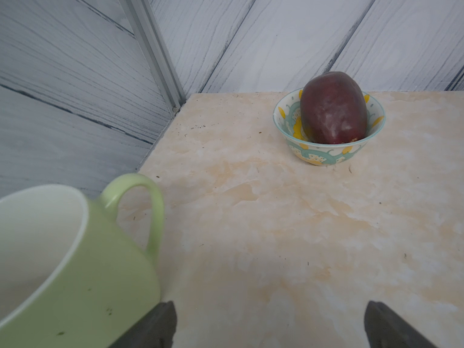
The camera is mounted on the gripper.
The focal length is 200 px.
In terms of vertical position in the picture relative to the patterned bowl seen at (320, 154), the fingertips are further down.
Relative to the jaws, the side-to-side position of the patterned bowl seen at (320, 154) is 6.1 cm to the right.
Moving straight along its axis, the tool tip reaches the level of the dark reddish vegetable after 14.5 cm.
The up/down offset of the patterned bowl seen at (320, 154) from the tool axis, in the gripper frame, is 2.2 cm up.
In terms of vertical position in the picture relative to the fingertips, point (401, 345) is further down.
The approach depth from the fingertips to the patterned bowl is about 14.1 cm.
